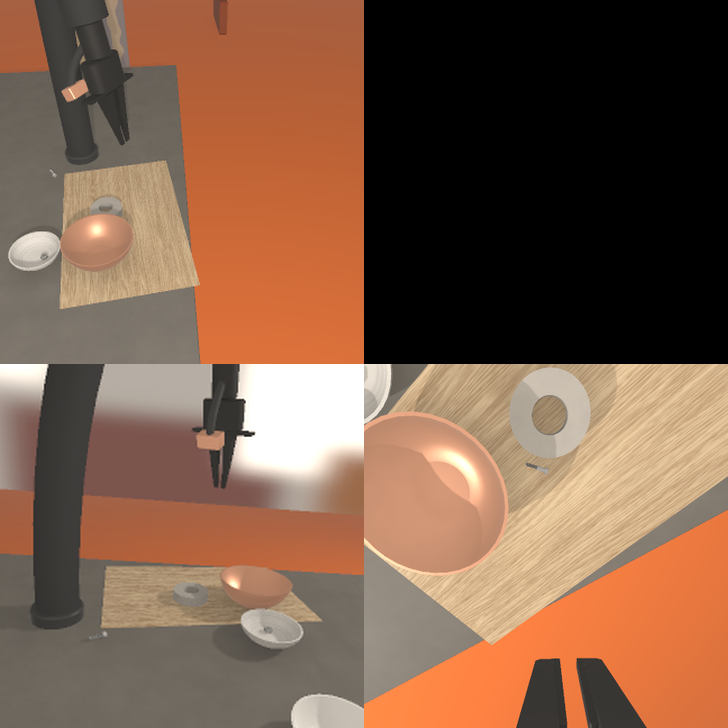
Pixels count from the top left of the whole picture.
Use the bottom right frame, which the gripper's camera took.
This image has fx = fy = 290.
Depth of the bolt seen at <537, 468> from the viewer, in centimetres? 29.0 centimetres
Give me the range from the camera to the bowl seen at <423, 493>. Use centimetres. 29.7 centimetres
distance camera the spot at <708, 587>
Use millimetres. 1213 millimetres
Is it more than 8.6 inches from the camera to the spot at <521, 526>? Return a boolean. true
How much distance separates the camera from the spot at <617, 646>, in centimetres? 133.4 centimetres
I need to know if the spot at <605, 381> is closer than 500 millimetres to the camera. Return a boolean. true
